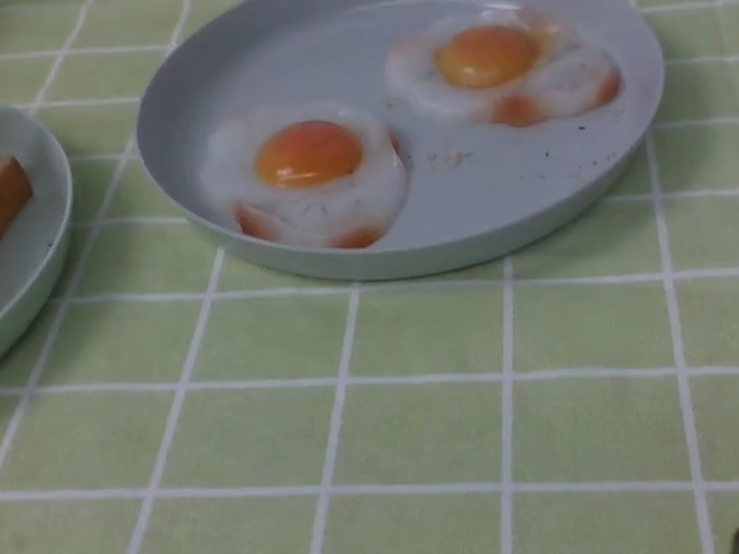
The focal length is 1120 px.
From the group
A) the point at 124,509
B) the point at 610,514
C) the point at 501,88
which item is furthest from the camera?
the point at 501,88

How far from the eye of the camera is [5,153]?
0.434 metres

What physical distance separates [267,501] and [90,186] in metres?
0.173

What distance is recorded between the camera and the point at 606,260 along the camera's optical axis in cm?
35.4

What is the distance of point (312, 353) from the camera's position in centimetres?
34.1

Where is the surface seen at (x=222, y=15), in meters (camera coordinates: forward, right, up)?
(0.463, -0.059, 0.105)

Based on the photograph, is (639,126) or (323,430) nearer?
(323,430)

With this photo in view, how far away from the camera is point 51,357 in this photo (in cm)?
35.6

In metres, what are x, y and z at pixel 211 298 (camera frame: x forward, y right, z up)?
(0.366, -0.051, -0.007)

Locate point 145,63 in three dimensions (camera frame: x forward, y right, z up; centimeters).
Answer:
(48.8, -9.5, 9.1)

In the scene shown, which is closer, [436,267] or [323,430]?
[323,430]

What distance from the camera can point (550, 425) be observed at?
0.307 m

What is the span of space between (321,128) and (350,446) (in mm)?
143

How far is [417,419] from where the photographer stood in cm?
31.5

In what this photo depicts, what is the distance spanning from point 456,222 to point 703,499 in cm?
13.1

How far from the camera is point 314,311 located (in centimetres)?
35.5

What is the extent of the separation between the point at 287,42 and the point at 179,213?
106 millimetres

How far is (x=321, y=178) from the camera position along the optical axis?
0.393 meters

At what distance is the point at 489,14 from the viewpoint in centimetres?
46.3

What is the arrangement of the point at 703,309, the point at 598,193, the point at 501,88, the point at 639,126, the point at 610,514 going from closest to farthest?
1. the point at 610,514
2. the point at 703,309
3. the point at 598,193
4. the point at 639,126
5. the point at 501,88

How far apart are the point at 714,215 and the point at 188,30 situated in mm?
254

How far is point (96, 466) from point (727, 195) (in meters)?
0.216

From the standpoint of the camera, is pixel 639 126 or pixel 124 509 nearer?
pixel 124 509
